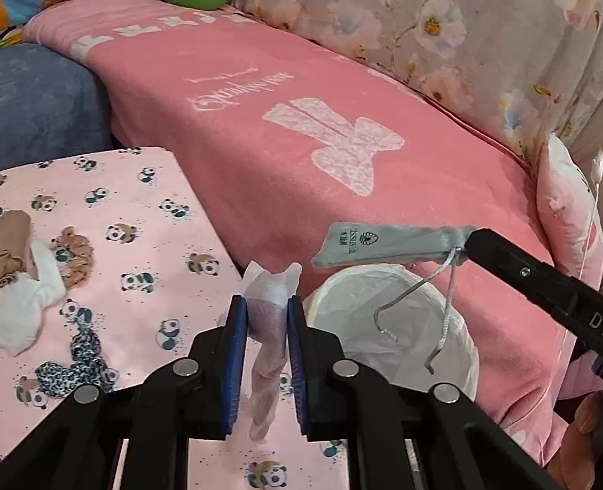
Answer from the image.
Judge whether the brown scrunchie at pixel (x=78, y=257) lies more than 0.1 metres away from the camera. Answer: Yes.
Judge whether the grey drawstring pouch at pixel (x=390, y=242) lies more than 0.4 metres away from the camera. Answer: No.
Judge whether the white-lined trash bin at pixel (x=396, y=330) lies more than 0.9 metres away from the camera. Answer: No.
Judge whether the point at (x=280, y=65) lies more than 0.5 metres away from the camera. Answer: Yes.
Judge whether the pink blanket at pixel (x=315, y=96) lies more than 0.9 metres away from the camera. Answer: No.
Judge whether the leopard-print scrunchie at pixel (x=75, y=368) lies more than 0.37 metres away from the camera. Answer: No.
